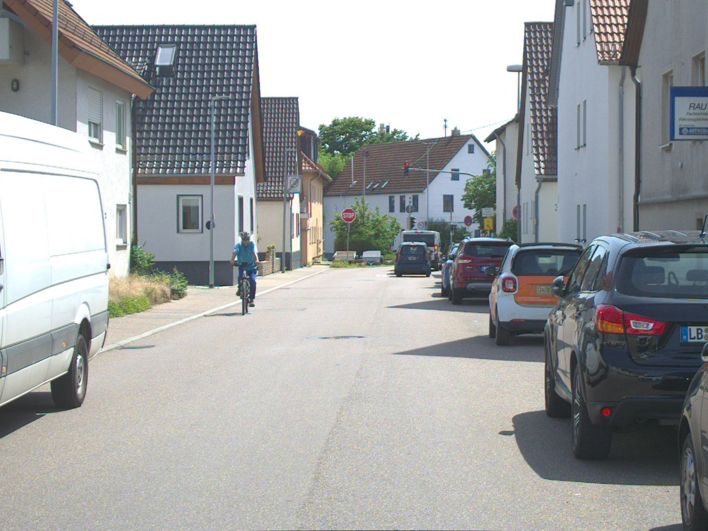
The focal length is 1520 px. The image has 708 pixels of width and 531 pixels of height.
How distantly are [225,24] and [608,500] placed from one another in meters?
49.8

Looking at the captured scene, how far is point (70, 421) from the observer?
43.8ft

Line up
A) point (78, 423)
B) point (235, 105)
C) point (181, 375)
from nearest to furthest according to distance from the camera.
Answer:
1. point (78, 423)
2. point (181, 375)
3. point (235, 105)

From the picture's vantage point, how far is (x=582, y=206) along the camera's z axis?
44.0 metres

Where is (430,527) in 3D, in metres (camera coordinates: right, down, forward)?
(0.41, 1.41, 8.19)

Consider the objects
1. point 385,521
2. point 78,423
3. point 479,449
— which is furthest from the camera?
point 78,423

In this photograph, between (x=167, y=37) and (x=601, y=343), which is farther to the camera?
(x=167, y=37)

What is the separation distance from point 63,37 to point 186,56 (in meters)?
24.7

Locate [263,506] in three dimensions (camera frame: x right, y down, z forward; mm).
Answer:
(-522, 1387, 8798)

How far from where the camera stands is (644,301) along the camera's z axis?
10.1 m

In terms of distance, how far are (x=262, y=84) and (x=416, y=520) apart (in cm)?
4806

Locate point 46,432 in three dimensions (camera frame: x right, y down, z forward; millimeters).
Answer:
(-2570, 1383, 12710)

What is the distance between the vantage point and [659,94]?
29884 mm

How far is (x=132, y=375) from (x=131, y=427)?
17.0ft

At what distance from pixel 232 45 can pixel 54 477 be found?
4781 centimetres

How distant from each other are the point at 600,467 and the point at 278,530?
315cm

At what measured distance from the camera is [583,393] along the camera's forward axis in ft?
35.5

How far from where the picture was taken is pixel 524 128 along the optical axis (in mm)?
69958

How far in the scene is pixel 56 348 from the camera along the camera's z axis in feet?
41.3

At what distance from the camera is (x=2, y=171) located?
11206mm

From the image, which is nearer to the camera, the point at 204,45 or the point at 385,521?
the point at 385,521

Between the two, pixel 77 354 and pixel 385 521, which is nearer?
pixel 385 521

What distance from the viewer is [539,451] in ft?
35.6
